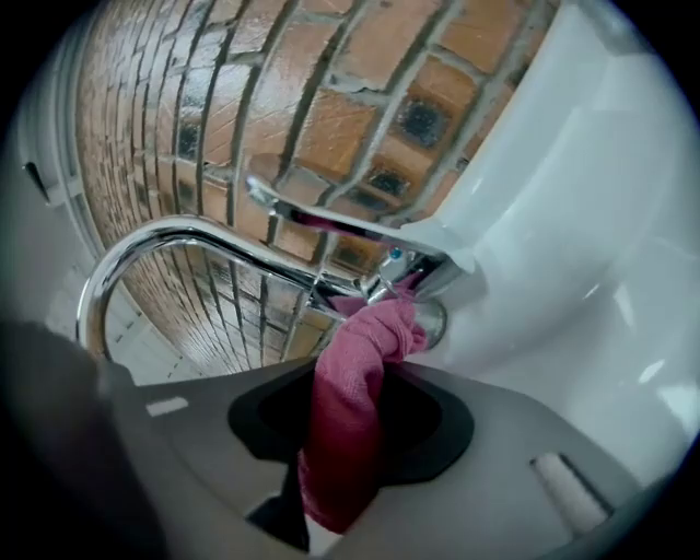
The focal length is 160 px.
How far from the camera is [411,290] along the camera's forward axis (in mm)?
97

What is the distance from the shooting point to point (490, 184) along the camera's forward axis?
0.295 feet

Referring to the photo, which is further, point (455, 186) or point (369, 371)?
point (455, 186)

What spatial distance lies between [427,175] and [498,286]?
10.1 cm

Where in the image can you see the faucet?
[197, 241]

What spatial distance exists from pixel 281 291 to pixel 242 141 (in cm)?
19.8

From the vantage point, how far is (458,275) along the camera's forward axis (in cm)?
6.5

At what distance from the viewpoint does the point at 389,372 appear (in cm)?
7.6

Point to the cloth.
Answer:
[350, 438]

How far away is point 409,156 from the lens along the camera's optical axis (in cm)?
11.2

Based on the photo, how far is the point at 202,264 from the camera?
0.243 metres

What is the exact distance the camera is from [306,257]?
0.192 m

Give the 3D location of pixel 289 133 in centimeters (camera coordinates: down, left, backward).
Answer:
(-12.4, 5.5, -11.3)

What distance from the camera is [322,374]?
0.073 meters

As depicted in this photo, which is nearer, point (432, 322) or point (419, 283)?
point (419, 283)

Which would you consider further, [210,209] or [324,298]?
[210,209]

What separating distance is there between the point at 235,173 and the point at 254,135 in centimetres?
4.7

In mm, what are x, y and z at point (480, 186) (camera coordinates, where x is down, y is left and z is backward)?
(-65, -93, -93)

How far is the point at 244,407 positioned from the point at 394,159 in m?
0.172
